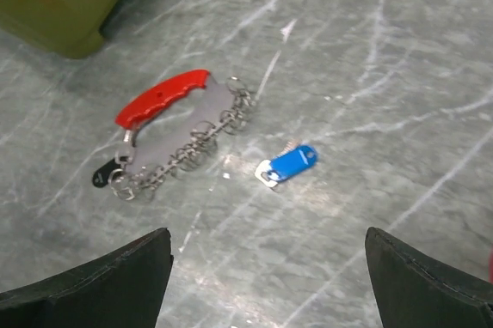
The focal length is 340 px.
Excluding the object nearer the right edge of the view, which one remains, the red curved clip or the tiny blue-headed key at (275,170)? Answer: the red curved clip
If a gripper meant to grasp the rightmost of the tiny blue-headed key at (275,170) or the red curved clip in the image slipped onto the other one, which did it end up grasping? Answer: the red curved clip
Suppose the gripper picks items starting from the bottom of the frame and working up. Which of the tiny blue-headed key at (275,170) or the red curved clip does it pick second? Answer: the red curved clip
